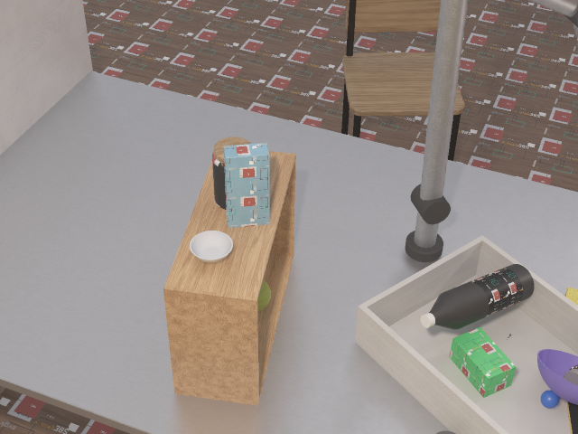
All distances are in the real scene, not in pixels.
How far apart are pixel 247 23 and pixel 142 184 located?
2.49 metres

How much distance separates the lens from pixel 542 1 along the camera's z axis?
200.3 centimetres

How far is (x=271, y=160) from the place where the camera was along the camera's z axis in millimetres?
2152

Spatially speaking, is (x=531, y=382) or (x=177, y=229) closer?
(x=531, y=382)

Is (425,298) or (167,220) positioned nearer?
(425,298)

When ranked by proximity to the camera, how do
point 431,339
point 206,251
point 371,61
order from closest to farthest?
point 206,251 < point 431,339 < point 371,61

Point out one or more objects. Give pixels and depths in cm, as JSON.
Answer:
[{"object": "ball", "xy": [549, 399], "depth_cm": 200.2}, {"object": "box", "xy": [247, 184], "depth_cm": 190.2}]

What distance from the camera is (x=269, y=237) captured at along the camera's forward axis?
195.2cm

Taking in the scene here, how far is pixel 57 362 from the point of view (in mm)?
2112

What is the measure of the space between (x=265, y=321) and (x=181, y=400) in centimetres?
29.2

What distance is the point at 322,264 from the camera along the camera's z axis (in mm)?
2364

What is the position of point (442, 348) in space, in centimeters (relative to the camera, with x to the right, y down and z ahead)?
(35.5, 30.4, 215.2)

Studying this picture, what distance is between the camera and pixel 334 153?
271.9 centimetres

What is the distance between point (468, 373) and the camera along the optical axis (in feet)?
6.80

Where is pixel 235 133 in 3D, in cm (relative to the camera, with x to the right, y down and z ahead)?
(-16.1, -25.1, 278.8)

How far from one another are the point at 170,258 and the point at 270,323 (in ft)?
1.14

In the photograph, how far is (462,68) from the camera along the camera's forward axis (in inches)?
180.59

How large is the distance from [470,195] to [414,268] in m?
0.35
